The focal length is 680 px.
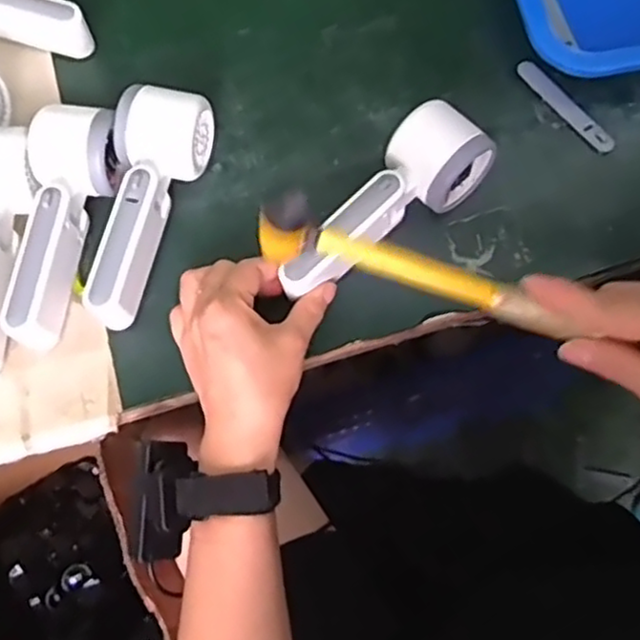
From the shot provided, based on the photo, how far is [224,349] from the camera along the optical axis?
0.392m

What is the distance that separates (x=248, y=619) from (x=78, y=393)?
0.180m

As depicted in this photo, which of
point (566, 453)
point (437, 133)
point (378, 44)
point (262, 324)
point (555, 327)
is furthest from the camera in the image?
point (566, 453)

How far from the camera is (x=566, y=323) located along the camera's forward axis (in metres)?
0.350

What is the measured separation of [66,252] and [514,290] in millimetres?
287

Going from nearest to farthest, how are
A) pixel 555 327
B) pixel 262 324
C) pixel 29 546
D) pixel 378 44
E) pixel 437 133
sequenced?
pixel 555 327
pixel 262 324
pixel 437 133
pixel 378 44
pixel 29 546

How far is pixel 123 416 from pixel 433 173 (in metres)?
0.256

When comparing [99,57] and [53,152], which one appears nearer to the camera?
[53,152]

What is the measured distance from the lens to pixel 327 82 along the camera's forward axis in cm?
52.9

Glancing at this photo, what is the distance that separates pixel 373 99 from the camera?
51.9 centimetres

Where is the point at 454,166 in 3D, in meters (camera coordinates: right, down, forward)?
(0.090, -0.102, 0.453)

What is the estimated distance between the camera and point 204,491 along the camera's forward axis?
385 mm

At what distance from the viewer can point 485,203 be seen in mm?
480

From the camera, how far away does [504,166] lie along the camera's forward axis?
486mm

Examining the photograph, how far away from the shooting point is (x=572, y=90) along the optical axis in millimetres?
508

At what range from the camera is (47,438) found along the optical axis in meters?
0.433

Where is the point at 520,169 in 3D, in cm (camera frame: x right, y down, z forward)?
(14.4, -10.8, 48.7)

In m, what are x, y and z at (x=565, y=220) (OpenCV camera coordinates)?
(0.172, -0.070, 0.476)

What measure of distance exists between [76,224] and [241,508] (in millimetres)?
223

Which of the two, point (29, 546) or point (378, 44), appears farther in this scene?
point (29, 546)

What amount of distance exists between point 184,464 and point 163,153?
8.23 inches

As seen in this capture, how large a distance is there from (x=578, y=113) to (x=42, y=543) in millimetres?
872

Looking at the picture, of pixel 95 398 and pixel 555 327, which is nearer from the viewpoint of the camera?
pixel 555 327
